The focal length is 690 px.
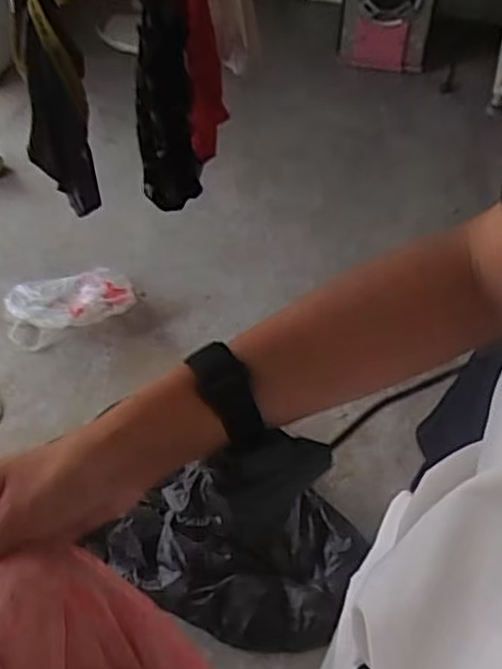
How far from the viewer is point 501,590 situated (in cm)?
22.3

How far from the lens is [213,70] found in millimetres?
1073

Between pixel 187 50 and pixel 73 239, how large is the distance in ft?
3.294

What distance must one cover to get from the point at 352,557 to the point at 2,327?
1030 mm

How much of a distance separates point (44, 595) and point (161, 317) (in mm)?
1501

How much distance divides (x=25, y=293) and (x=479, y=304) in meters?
1.488

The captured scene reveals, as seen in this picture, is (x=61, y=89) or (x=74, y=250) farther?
(x=74, y=250)

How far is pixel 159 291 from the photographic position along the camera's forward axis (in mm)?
1874

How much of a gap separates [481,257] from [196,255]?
1.590m

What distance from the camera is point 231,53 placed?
116.1cm

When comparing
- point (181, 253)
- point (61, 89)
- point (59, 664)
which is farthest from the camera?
point (181, 253)

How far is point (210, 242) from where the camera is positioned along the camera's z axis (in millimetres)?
1963

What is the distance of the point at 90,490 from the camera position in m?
0.355

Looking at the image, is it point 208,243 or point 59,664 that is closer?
point 59,664

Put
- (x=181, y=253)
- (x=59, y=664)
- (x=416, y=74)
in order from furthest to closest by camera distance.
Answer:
(x=416, y=74)
(x=181, y=253)
(x=59, y=664)

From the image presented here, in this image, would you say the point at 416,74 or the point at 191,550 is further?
the point at 416,74

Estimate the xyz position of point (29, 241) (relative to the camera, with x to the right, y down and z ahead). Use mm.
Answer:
(-609, -249, 1915)

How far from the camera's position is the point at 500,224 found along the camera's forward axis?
0.370 meters

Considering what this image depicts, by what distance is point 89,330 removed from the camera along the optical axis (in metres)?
1.735

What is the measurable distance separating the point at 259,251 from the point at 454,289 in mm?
1640

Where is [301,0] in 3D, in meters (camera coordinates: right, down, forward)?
(0.185, -1.225, 2.732)

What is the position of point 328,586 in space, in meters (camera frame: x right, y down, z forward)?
(0.152, 0.492, 1.298)

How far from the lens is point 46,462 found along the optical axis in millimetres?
349
